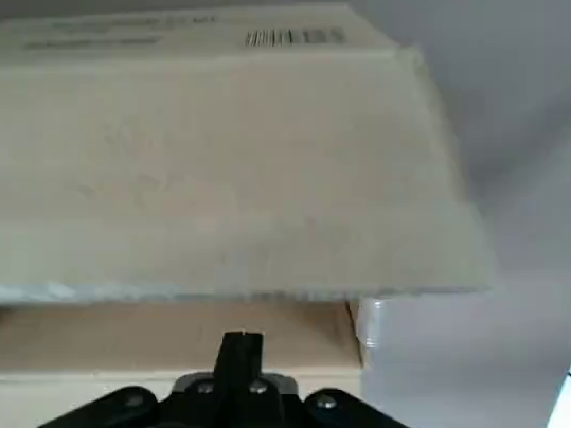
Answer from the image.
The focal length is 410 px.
Q: distance between the surface at column 131, row 193 and the surface at column 82, row 194?

About 0.7 inches, straight-line.

When you look at this picture and think about how far things are from the camera, which would you say is nearer, the surface at column 131, row 193 or the surface at column 463, row 303?

The surface at column 131, row 193 is nearer the lens.

Tell me the distance from the viewpoint to the surface at column 82, row 194.

I'd say 5.2 inches.

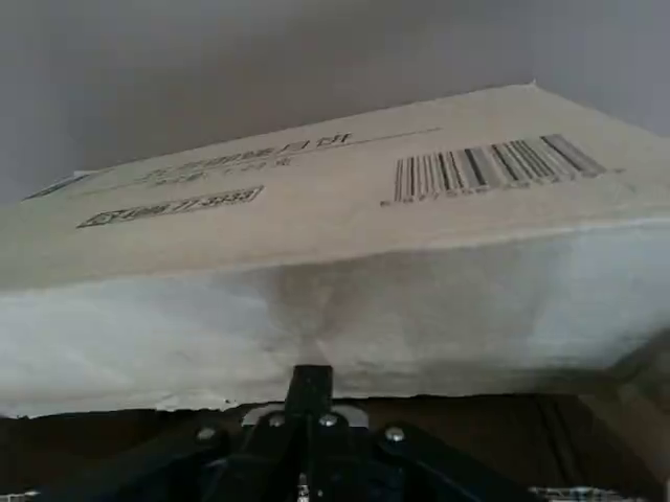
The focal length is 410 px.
Q: distance between the surface at column 125, row 173 and the surface at column 468, row 231?

About 9.3 inches, straight-line.

When you look at this picture and think about how far things are from the camera, which would you say is nearer, the surface at column 577, row 423 or the surface at column 125, row 173?

The surface at column 577, row 423 is nearer the lens.

Tell me the distance from the viewpoint to the surface at column 468, row 231.

I'd say 3.9 inches.

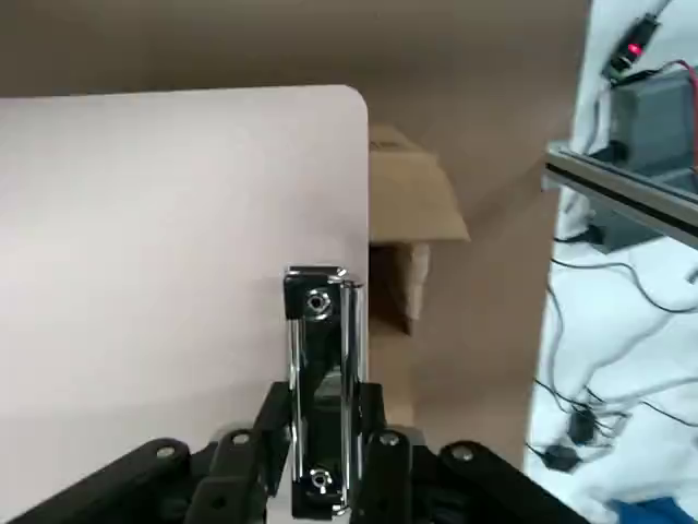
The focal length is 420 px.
Q: distance between the surface at column 662, row 337 and the surface at column 456, row 51?

About 30.3 inches, straight-line.

When you look at this picture and think about how far things are from the camera, which would you say is nearer, the surface at column 592, row 432 or the surface at column 456, row 51?

The surface at column 456, row 51 is nearer the lens.

Tell me the distance from the viewpoint to the surface at column 656, row 453.

I'd say 43.5 inches.

